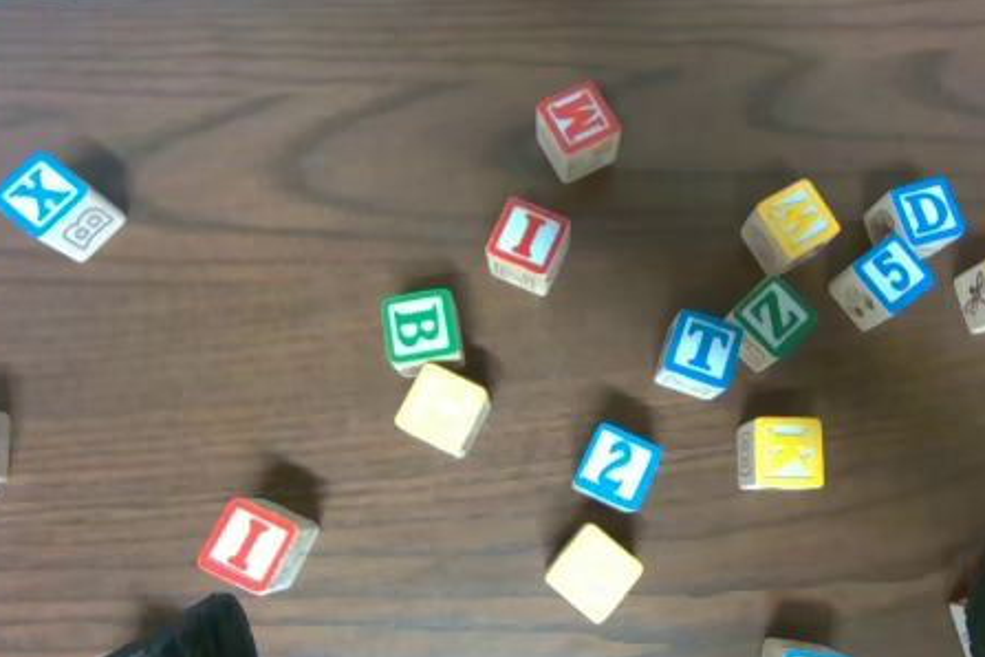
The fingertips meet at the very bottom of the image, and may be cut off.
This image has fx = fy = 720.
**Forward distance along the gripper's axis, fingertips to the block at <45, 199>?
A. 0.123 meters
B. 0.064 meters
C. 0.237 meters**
C

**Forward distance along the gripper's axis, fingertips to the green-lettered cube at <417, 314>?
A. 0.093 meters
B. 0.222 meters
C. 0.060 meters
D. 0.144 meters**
B

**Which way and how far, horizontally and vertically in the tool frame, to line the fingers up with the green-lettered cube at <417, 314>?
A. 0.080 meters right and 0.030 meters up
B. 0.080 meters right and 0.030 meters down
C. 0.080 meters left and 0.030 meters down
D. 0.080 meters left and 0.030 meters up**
C

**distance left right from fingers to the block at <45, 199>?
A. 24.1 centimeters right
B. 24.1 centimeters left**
B

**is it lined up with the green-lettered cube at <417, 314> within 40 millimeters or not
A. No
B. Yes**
A

